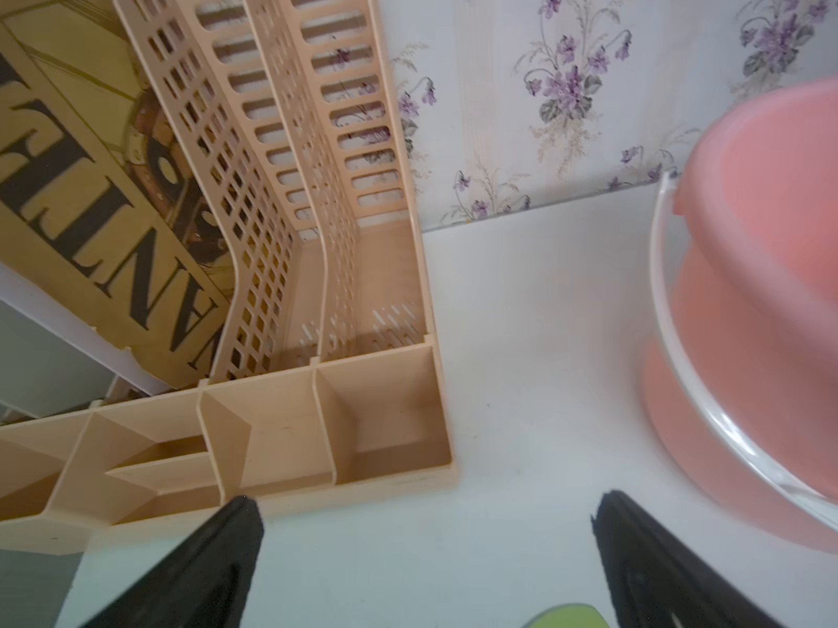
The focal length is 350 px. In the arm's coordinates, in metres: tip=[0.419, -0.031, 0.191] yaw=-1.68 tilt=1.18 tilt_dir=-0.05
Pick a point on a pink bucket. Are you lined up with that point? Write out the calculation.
Pink bucket: at (814, 271)
Where the gripper would land if it went straight down: (468, 579)
Offset right in the picture ≈ 0.259 m
Offset up in the picture ≈ 0.156 m
Picture right, in the arm's axes = (cos(yaw), sin(yaw)) = (cos(-1.68), sin(-1.68)) = (-0.109, -0.994)
Picture up, in the arm's axes = (-sin(yaw), cos(yaw)) = (0.994, -0.109)
Move = offset right × picture right + offset up × picture up = 0.259 × (-0.109, -0.994) + 0.156 × (0.994, -0.109) = (0.127, -0.274) m
Goal = tip + move = (0.419, -0.031) + (0.127, -0.274) = (0.546, -0.305) m
Distance to move = √(0.127² + (-0.274)²) = 0.302 m
Lined up (within 0.02 m)? 0.302 ≥ 0.02, so no
